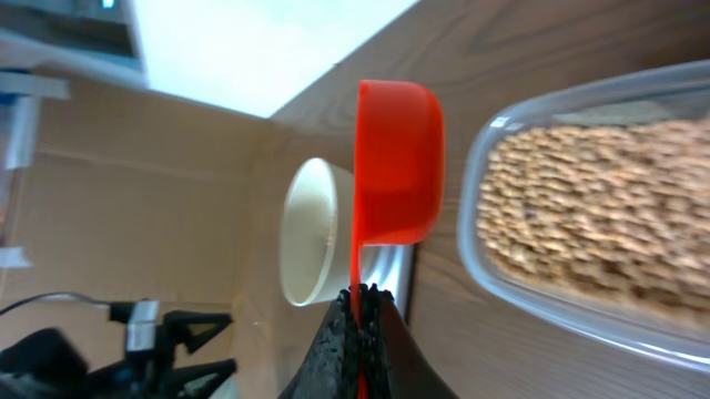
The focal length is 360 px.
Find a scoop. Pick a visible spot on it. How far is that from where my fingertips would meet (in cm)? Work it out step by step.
Where the fingertips would meet: at (350, 329), depth: about 9.5 cm
Scoop: at (401, 145), depth: about 9.8 cm
Ahead = object depth - fingertip depth = 9.8 - 9.5 = 0.3 cm
Right of the fingertips: about 1.4 cm
Down from the fingertips: about -4.9 cm
Distance = sqrt(ahead^2 + right^2 + down^2) = sqrt(0.3^2 + 1.4^2 + (-4.9)^2) = 5.1 cm
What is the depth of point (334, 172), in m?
0.373
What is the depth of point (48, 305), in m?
0.935
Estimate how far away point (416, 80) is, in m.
0.441
